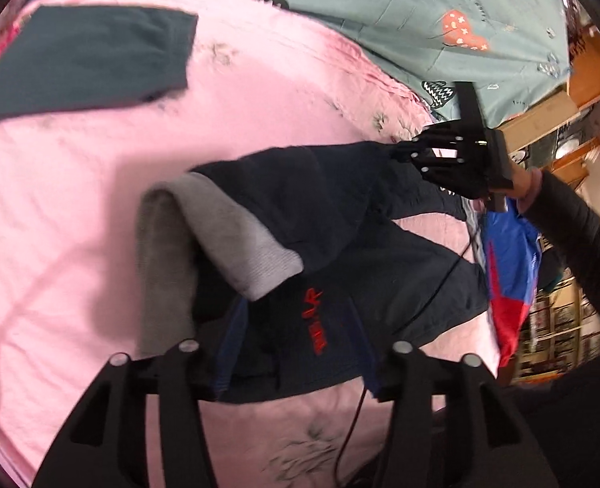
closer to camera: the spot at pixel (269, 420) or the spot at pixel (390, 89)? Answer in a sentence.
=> Looking at the spot at pixel (269, 420) and the spot at pixel (390, 89), the camera sits closer to the spot at pixel (269, 420).
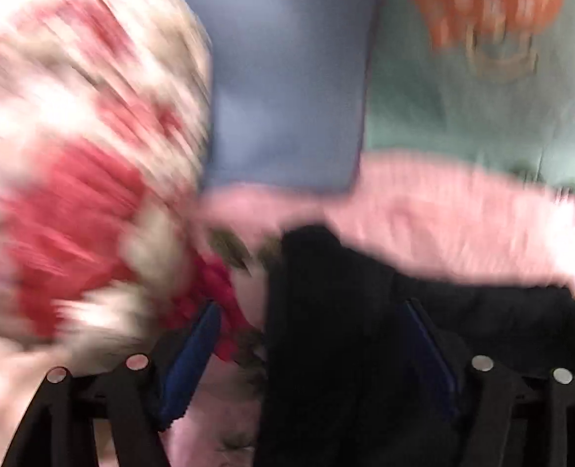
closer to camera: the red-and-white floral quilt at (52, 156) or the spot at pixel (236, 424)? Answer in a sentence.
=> Looking at the red-and-white floral quilt at (52, 156) and the spot at pixel (236, 424), the camera sits closer to the red-and-white floral quilt at (52, 156).
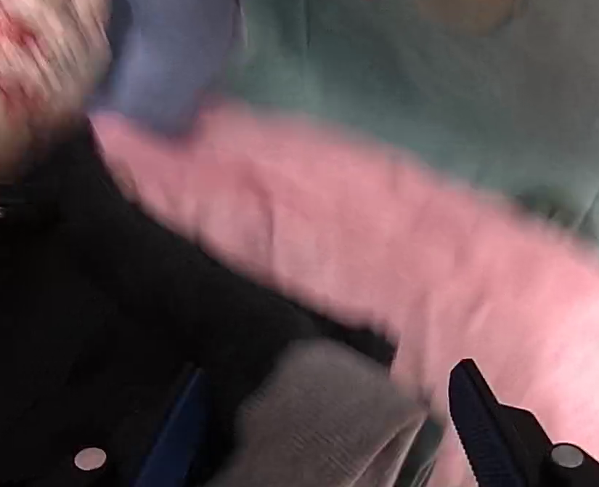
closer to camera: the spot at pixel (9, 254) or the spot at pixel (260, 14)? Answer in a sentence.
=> Looking at the spot at pixel (9, 254) and the spot at pixel (260, 14), the camera sits closer to the spot at pixel (9, 254).
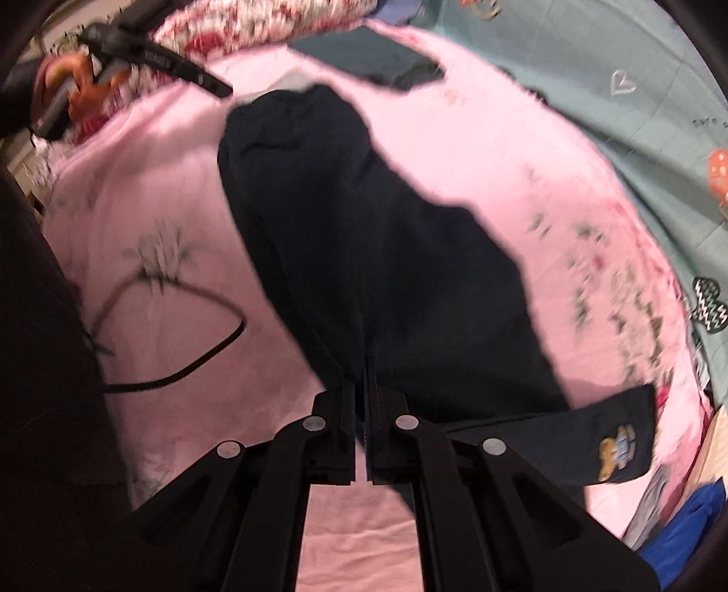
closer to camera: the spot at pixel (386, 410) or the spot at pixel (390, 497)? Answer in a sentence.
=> Looking at the spot at pixel (386, 410) and the spot at pixel (390, 497), the camera sits closer to the spot at pixel (386, 410).
